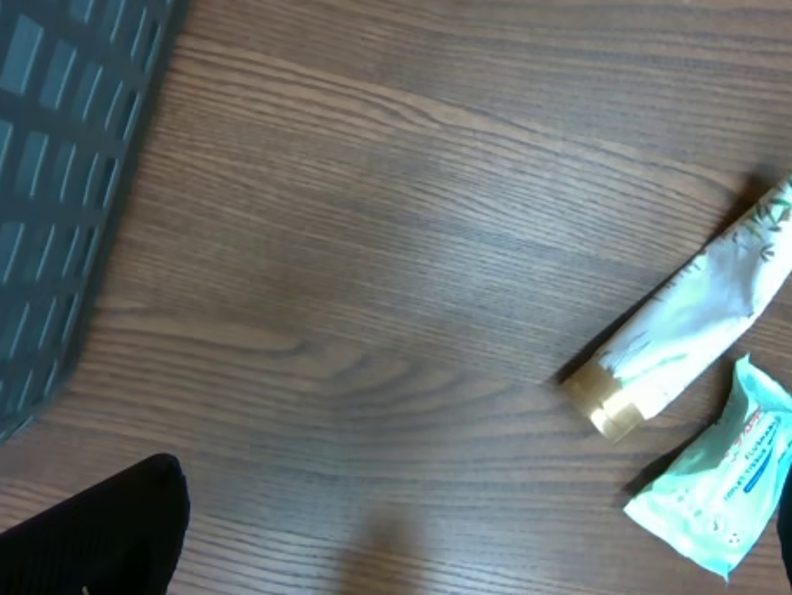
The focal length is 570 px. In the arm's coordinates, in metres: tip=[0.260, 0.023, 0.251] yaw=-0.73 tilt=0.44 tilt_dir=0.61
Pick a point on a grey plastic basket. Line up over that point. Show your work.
Grey plastic basket: at (44, 44)
Spot straight below the gripper: (429, 331)
Offset right in the image ≈ -0.150 m
Offset up in the image ≈ 0.122 m
Image right, in the arm's axes = (cos(yaw), sin(yaw)) = (cos(-0.73), sin(-0.73)) = (0.745, -0.667)
Image up, in the arm's axes = (-sin(yaw), cos(yaw)) = (0.667, 0.745)
Move = offset right × image right + offset up × image up = -0.150 × (0.745, -0.667) + 0.122 × (0.667, 0.745) = (-0.030, 0.191) m
Goal = tip + move = (0.260, 0.023) + (-0.030, 0.191) = (0.230, 0.214) m
Distance to move = √((-0.030)² + 0.191²) = 0.193 m
Lined up to begin with (within 0.02 m)? 0.193 ≥ 0.02, so no
